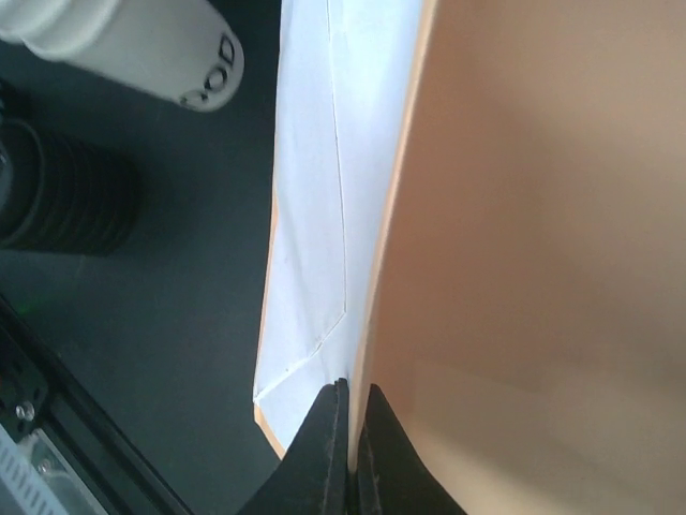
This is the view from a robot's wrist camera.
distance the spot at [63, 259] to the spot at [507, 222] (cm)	36.9
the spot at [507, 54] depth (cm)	16.4
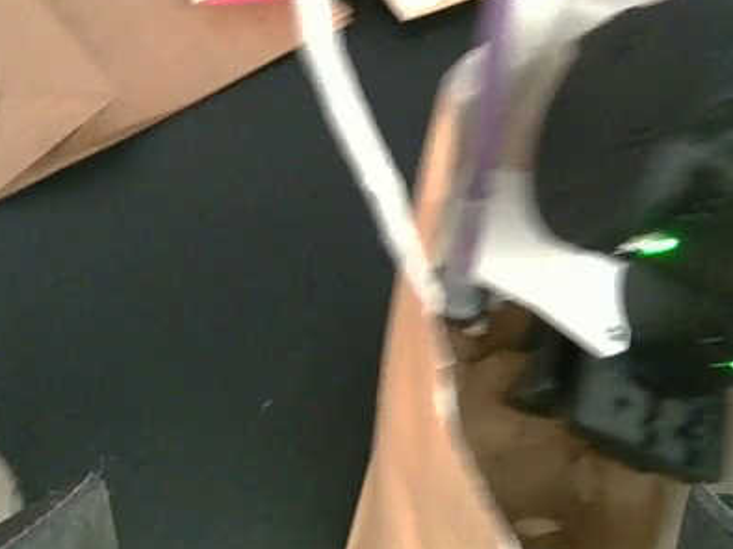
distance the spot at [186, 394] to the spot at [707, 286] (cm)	33.6
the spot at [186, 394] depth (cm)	43.9
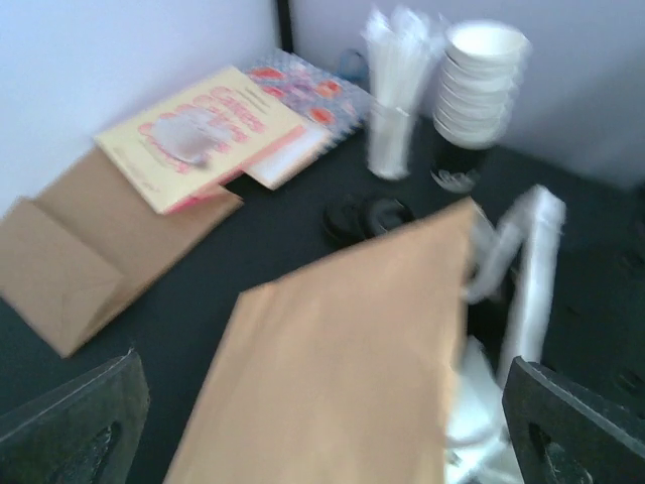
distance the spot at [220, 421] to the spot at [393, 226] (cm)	31.4
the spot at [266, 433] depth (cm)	24.5
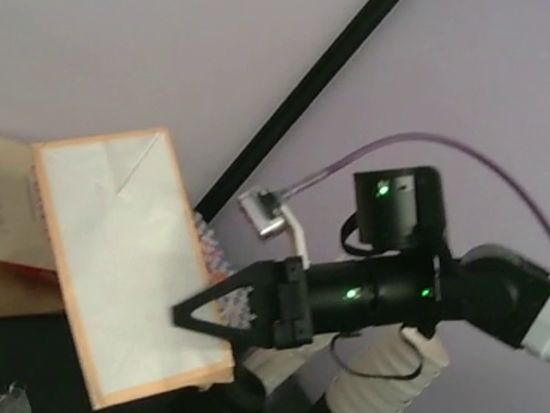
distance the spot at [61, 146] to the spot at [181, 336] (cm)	18.1
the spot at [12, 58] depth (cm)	69.8
